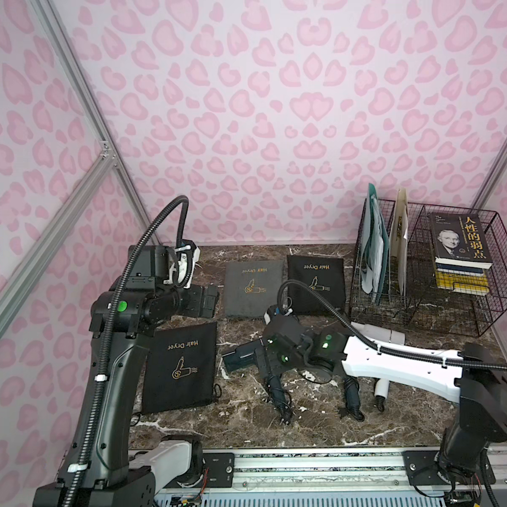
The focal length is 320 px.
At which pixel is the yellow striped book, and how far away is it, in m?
(445, 274), 0.990 m
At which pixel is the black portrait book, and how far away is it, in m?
(459, 239), 0.932 m
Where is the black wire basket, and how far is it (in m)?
(467, 256), 0.883 m
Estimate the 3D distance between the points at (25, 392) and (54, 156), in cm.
53.9
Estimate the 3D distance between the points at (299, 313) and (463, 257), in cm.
50.8
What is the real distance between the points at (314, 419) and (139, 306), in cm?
58.6
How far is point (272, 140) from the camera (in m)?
0.967
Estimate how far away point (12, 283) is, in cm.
62.0
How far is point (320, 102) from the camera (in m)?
0.888
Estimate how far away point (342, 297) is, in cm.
105.7
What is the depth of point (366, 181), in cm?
107.7
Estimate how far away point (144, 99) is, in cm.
86.7
